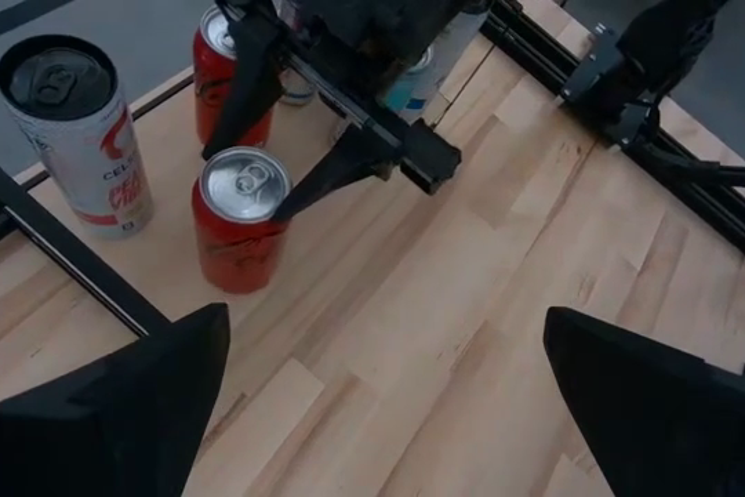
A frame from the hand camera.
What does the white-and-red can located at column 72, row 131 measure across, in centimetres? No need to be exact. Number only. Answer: 6
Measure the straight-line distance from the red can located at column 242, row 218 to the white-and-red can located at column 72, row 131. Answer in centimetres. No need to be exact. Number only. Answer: 10
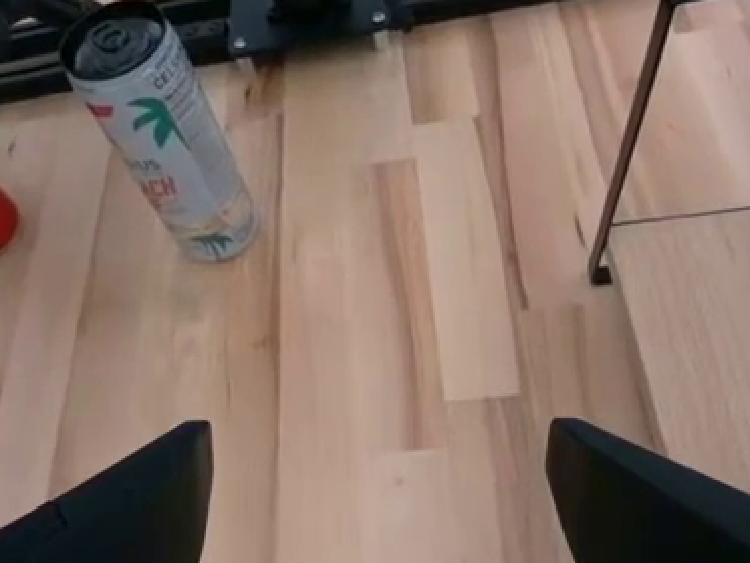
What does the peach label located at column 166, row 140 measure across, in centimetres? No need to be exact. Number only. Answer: 5
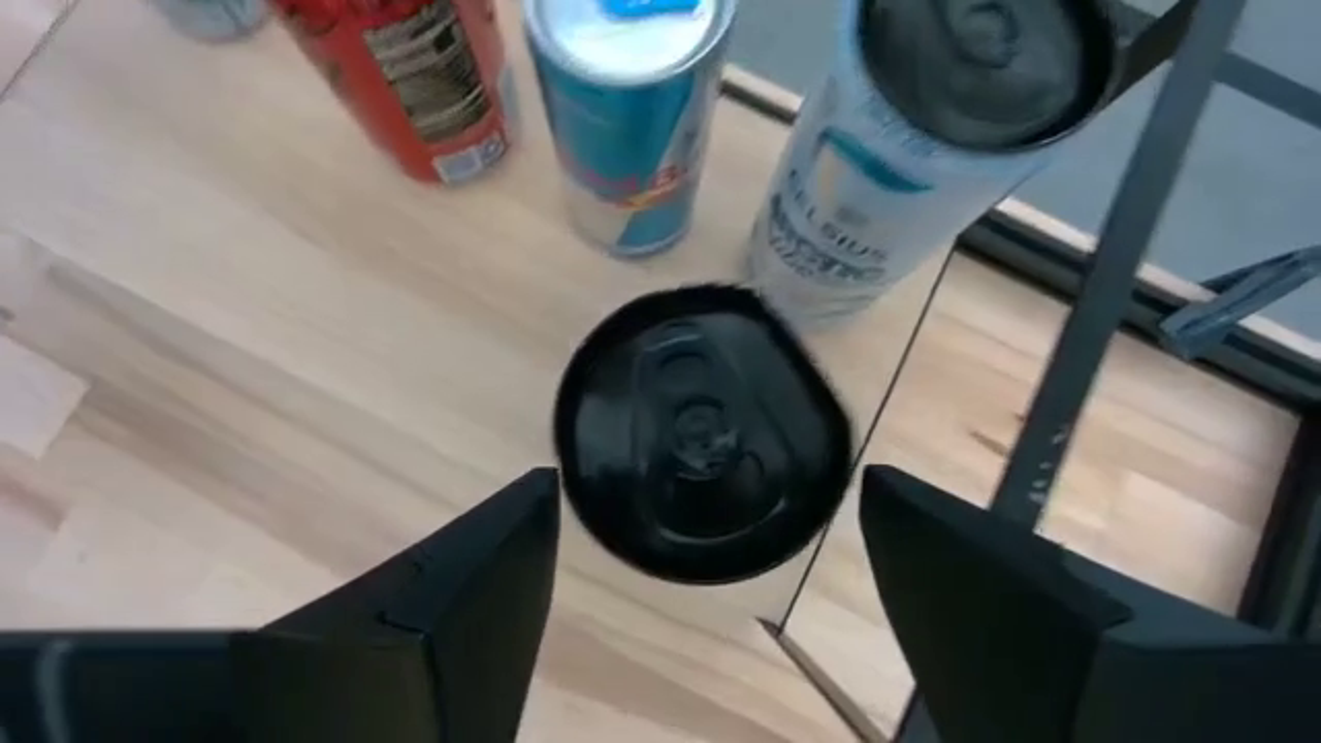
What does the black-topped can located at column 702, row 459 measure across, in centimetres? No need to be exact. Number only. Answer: 5
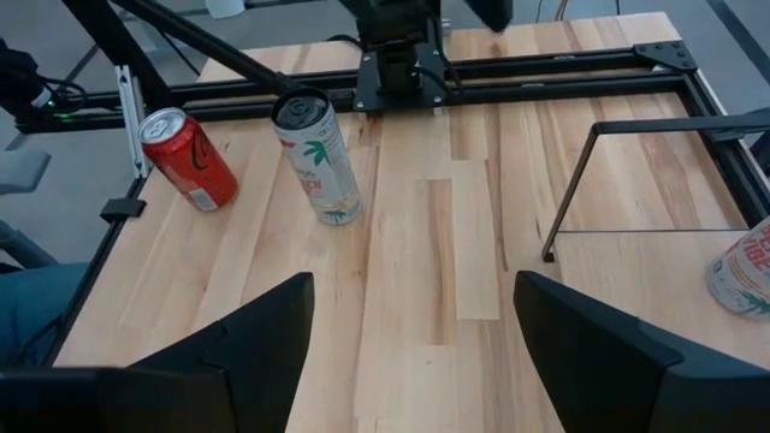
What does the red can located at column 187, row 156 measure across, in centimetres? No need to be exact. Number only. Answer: 6
